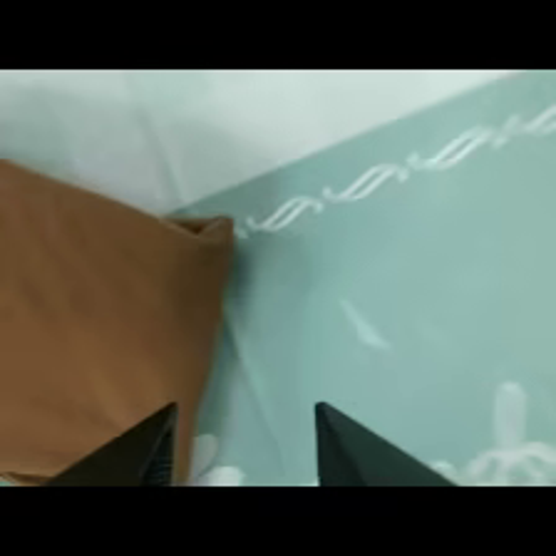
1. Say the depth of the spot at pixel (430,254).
I'd estimate 0.226 meters.
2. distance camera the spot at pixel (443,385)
About 0.234 meters from the camera.
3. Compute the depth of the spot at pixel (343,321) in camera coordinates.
The depth is 0.247 meters.
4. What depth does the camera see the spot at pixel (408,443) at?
0.245 meters, roughly.
